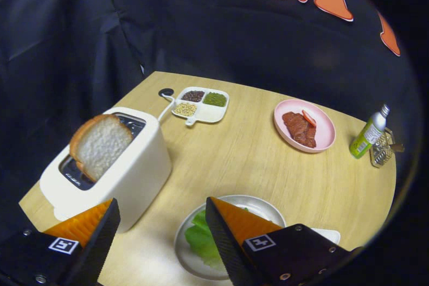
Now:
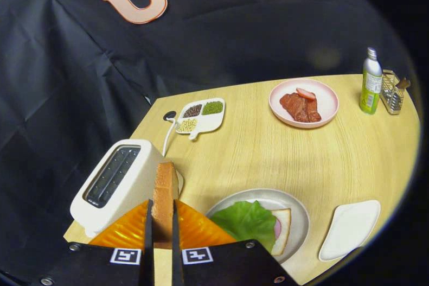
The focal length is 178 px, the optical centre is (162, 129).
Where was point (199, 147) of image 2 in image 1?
[193, 136]
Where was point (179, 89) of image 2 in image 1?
[177, 67]
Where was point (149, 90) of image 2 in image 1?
[148, 60]
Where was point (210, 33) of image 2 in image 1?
[239, 27]
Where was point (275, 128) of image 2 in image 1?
[272, 141]
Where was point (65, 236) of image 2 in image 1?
[21, 203]
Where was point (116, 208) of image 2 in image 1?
[108, 195]
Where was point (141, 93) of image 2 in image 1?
[138, 60]
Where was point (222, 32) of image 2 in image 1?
[251, 31]
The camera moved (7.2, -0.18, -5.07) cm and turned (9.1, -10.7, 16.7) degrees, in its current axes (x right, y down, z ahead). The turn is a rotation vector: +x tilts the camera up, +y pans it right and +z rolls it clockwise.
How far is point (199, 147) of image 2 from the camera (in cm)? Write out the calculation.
Same point in image 1: (193, 136)
Lens distortion: small
Without the rotation = (193, 136) rotated by (-9.1, 10.7, -16.7) degrees = (234, 151)
Parallax in x = 234 − 199 = 35 px
Pixels from centre = 234 − 162 = 72 px
Depth = (focal length × move right − pixels from centre × move ahead) ÷ parallax = (178 × 7.2 − 72 × (-5.07)) ÷ 35 = (1281.6 − (-365.04)) ÷ 35 = 1646.64 ÷ 35 = 47.0 cm
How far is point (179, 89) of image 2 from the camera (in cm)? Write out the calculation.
Same point in image 1: (177, 67)
Lens distortion: too large to triangulate
Depth by eye ≈ 97.6 cm
